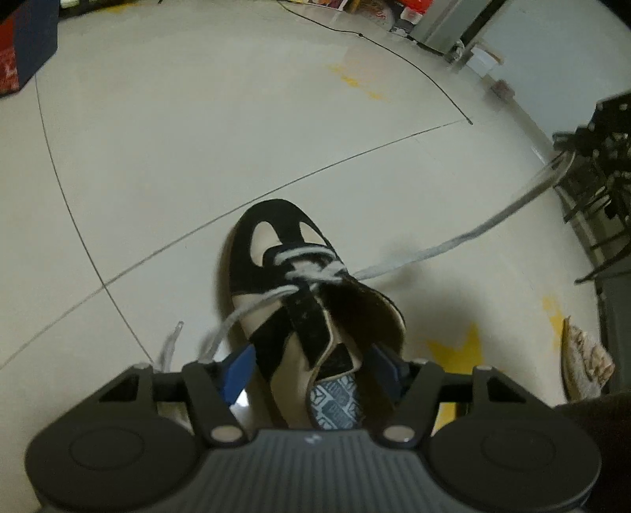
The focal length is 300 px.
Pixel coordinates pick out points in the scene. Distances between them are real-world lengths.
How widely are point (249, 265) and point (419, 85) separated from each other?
3.274 feet

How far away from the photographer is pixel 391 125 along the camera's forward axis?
536 mm

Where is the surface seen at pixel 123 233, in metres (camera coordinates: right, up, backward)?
(-0.176, 0.042, -0.233)

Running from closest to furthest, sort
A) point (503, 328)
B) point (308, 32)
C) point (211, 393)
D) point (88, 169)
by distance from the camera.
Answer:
point (211, 393), point (88, 169), point (503, 328), point (308, 32)

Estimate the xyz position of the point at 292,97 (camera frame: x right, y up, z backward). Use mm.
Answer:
(-33, 311, -438)

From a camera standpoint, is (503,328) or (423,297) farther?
(503,328)

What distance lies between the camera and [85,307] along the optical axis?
7.59 inches

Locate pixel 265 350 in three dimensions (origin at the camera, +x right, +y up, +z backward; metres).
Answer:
(-0.030, -0.047, -0.186)

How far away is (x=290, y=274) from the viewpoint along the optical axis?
0.205 metres

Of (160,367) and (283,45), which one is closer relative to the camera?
(160,367)

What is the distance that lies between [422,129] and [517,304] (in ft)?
1.475

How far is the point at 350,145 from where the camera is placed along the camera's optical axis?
0.431m

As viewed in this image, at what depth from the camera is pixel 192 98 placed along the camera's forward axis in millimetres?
346

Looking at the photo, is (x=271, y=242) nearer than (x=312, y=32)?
Yes

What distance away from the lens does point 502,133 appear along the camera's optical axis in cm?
113.1

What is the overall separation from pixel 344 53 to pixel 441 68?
1.089 metres

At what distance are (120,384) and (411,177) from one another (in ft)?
1.639

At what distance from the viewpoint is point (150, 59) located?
35.8cm

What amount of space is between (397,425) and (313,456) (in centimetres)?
2.2

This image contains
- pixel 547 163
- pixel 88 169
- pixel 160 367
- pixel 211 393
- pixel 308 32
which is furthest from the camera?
pixel 547 163

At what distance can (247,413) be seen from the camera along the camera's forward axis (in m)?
0.213

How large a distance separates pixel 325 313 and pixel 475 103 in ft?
5.313

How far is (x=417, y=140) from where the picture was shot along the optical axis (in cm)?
55.5
